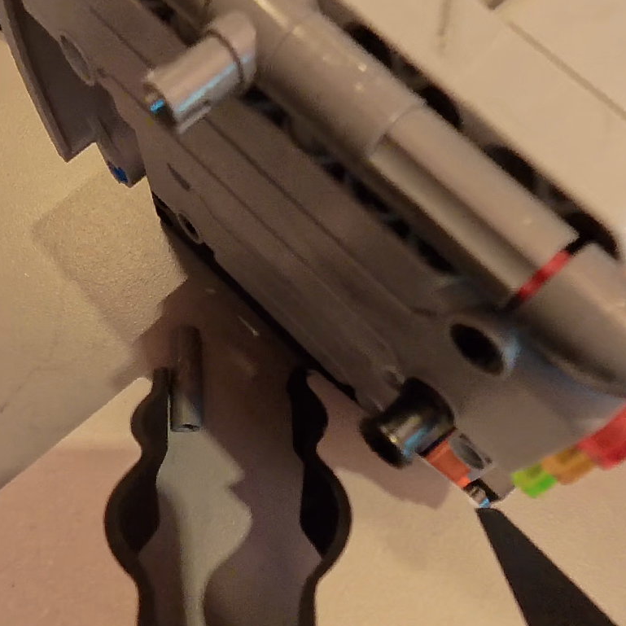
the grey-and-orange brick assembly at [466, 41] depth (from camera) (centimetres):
5.9
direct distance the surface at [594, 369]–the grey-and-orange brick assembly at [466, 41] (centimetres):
2.8
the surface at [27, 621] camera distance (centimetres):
6.6
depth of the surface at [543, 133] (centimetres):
5.6
